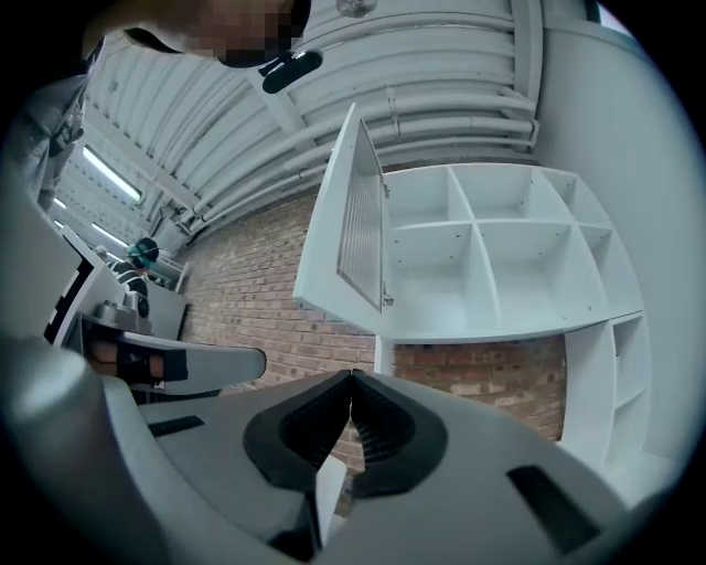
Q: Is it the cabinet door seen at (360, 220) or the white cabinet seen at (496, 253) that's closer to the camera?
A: The cabinet door.
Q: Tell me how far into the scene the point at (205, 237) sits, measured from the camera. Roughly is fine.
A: 195 centimeters.
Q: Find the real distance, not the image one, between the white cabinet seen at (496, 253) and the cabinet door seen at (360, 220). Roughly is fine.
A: 58 centimeters.
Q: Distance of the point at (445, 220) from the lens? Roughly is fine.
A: 70 centimeters.
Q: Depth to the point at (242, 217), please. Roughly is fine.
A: 165 centimeters.
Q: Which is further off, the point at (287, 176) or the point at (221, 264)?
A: The point at (221, 264).
